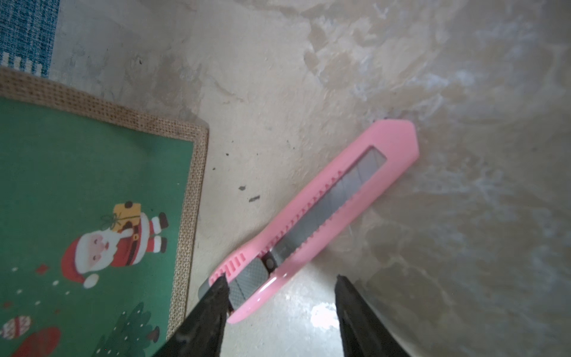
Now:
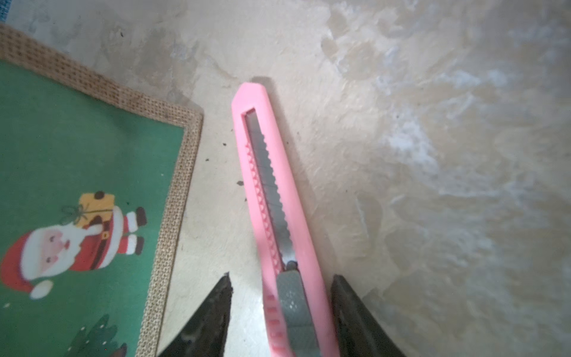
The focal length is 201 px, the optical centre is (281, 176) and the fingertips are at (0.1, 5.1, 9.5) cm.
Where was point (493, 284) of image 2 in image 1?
[465, 275]
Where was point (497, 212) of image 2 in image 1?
[468, 208]
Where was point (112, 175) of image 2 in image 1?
[137, 187]
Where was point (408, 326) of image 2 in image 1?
[389, 314]
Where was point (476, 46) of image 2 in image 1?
[444, 48]
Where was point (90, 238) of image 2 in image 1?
[124, 240]
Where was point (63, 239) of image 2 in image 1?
[103, 241]
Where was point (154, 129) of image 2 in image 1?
[168, 146]
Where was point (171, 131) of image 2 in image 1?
[183, 146]
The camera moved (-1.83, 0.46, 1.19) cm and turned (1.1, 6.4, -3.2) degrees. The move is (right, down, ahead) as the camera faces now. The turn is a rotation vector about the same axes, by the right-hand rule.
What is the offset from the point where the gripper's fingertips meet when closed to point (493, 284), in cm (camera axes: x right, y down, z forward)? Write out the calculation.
In image 1: (465, 275)
Lens distortion: small
Without the rotation = (465, 275) rotated by (-1.1, -6.4, 3.2) degrees = (424, 280)
Shift in x = 424 - 493 = -69 px
Pixels from centre = 424 - 281 = 143 px
Depth = (focal length × move right - pixels from centre × move ahead) / shift = (201 × (-1.83) - 143 × 1.19) / (-69) = (-367.83 - 170.17) / (-69) = -538 / (-69) = 7.8 cm
Right of the camera ≈ 8.2 cm
Down from the camera ≈ 3.9 cm
From the fingertips = (right, down, depth) - fingertips = (8.2, 3.9, 7.8) - (0.1, 5.1, 9.5) = (8.1, -1.2, -1.7) cm
Between the fingers? no
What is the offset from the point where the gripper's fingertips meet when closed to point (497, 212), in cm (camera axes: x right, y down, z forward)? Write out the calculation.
In image 1: (468, 208)
Lens distortion: small
Without the rotation = (468, 208) rotated by (-1.1, -6.4, 3.2) degrees = (429, 218)
Shift in x = 429 - 497 = -68 px
Pixels from centre = 429 - 281 = 148 px
Depth = (focal length × move right - pixels from centre × move ahead) / shift = (201 × (-1.83) - 148 × 1.19) / (-68) = (-367.83 - 176.12) / (-68) = -543.95 / (-68) = 8.0 cm
Right of the camera = (x - centre x) × depth / focal length = (497 - 281) × 8.0 / 201 = 8.6 cm
Down from the camera = (y - centre y) × depth / focal length = (212 - 176) × 8.0 / 201 = 1.4 cm
From the fingertips = (right, down, depth) - fingertips = (8.6, 1.4, 8.0) - (0.1, 5.1, 9.5) = (8.5, -3.7, -1.5) cm
Between the fingers? no
